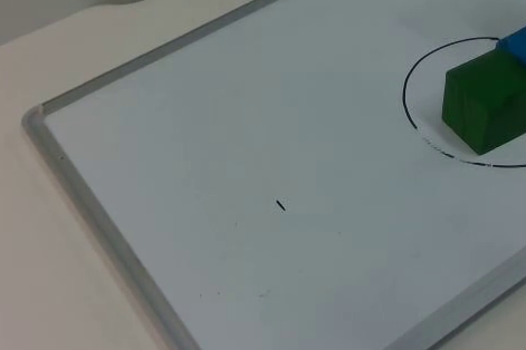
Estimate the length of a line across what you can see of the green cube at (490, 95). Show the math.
True span ≈ 6.6 cm
Edge pixels: (473, 59), (511, 138)
Span in the image = sqrt((511 - 473)^2 + (138 - 59)^2) = 88 px
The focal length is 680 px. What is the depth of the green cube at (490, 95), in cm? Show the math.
Distance = focal length * true span / span in the image = 680 * 6.6 / 88 = 51.0 cm
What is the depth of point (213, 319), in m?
0.450
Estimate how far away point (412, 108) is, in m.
0.557
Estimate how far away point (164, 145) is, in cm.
56.3
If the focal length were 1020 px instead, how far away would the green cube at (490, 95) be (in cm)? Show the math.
Distance = focal length * true span / span in the image = 1020 * 6.6 / 88 = 76.5 cm
